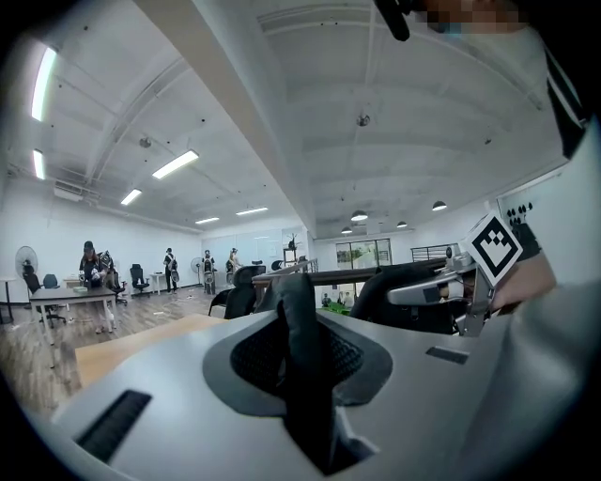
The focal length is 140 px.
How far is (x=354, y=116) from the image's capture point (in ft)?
7.39

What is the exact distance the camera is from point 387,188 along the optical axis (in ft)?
17.27

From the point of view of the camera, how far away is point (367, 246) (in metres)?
6.59

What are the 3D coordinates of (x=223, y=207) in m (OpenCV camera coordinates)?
(-3.500, -1.494, 5.861)

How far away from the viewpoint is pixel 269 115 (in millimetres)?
1090

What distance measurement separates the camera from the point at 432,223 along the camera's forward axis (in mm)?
5537

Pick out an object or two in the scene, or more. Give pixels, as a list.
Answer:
- black shoulder strap (298, 347)

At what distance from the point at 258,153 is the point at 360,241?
639.7cm

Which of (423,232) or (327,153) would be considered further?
(423,232)

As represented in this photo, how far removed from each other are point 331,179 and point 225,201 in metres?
4.31

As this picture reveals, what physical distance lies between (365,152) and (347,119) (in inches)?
51.96

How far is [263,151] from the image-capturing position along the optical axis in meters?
1.29

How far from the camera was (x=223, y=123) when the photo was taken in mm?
2046

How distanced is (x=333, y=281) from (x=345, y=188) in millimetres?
5242

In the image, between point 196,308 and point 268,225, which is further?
point 268,225

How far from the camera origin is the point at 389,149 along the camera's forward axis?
10.371ft

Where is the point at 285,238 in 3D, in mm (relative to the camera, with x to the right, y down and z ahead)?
(-642, -81, 5843)

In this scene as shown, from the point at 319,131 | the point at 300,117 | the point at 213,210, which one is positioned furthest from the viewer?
the point at 213,210
